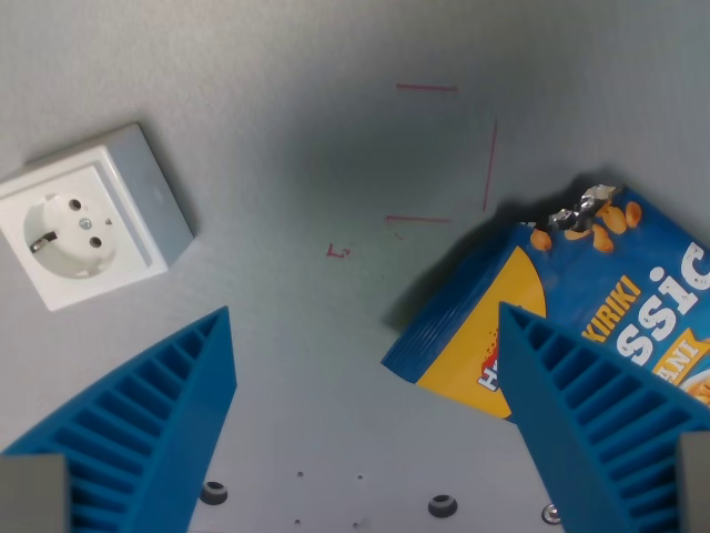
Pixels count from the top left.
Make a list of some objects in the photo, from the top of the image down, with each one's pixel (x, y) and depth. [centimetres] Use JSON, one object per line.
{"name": "white power socket", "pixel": [99, 215], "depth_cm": 30.2}
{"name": "blue snack bag", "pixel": [611, 269], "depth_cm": 31.1}

